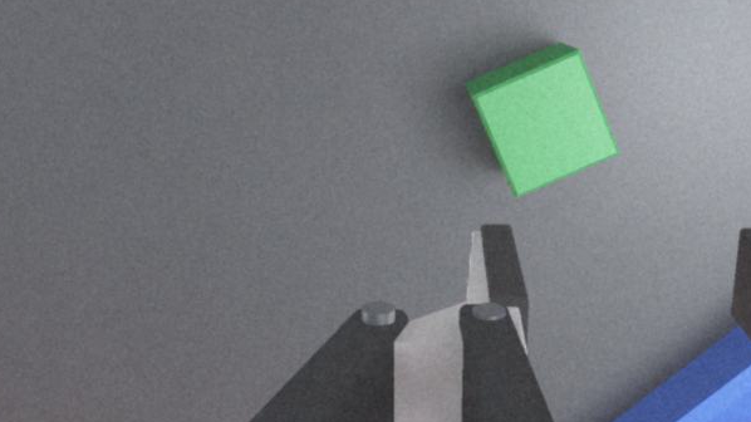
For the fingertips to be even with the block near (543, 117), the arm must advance 11.2 cm.
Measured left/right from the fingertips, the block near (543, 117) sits 0.2 cm left.
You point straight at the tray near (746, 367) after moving 7.5 cm right and 8.6 cm down.
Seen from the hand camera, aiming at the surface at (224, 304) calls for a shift down.
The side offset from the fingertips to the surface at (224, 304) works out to 11.7 cm left.
